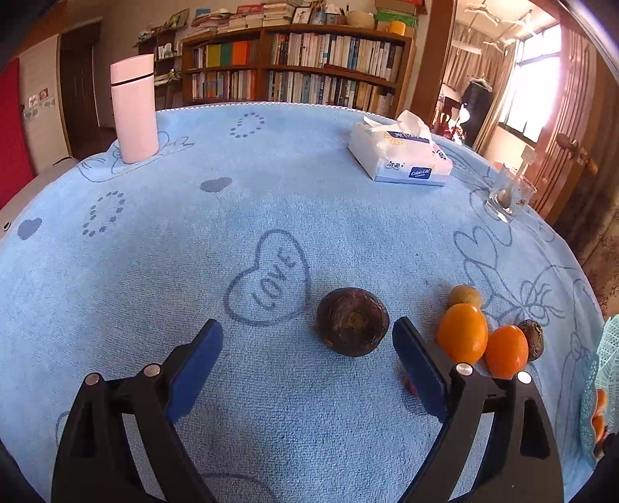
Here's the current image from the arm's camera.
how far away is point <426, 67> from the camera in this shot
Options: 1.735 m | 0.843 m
0.843 m

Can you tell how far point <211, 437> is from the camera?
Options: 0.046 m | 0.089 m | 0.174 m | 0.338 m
0.089 m

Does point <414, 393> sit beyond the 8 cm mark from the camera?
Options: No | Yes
Yes

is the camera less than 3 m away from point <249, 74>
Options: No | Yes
Yes

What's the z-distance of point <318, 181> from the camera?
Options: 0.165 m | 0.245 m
0.245 m

